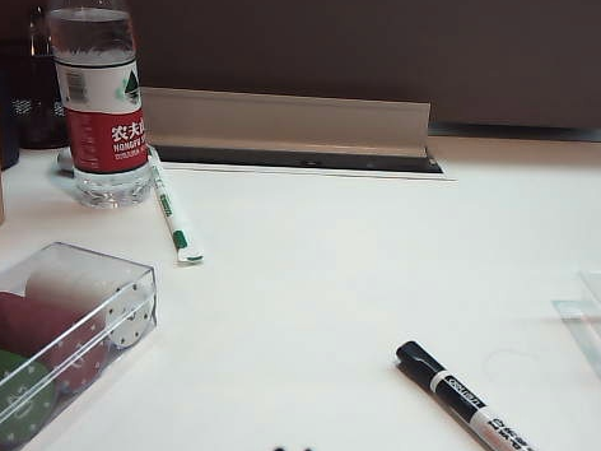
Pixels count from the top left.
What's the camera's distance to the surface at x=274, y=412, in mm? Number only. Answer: 317
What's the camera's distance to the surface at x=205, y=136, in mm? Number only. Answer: 715
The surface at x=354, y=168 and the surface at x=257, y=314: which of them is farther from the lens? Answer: surface at x=354, y=168
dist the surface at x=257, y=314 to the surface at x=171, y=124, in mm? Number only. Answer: 382
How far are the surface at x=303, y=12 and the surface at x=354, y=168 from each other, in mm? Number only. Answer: 193
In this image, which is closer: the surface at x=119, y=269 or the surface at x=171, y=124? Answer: surface at x=119, y=269
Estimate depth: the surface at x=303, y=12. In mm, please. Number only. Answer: 677
